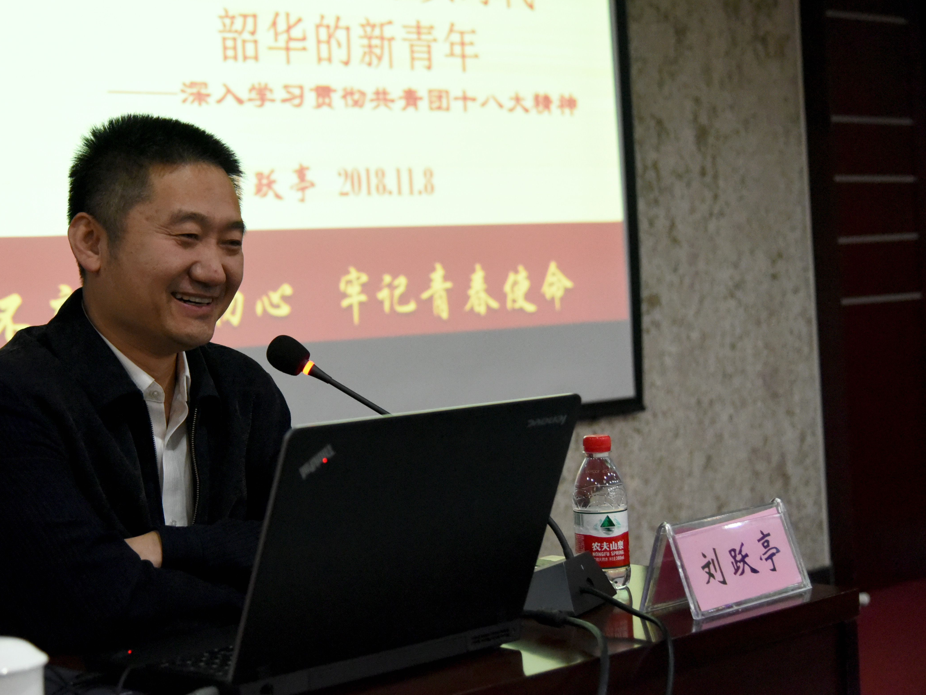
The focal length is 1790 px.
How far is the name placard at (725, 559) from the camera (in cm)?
191.5
